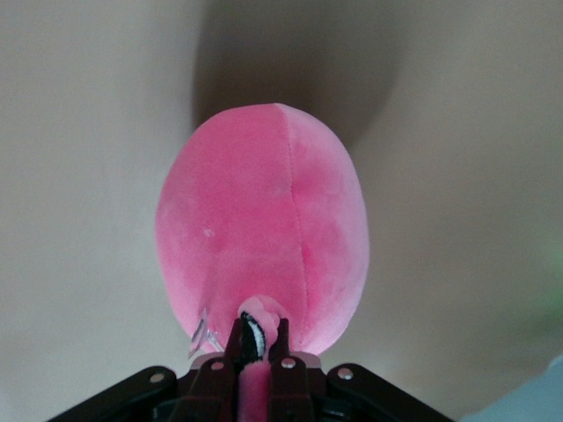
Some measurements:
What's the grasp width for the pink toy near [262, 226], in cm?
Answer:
11.6
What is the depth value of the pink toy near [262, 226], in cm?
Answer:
16.2
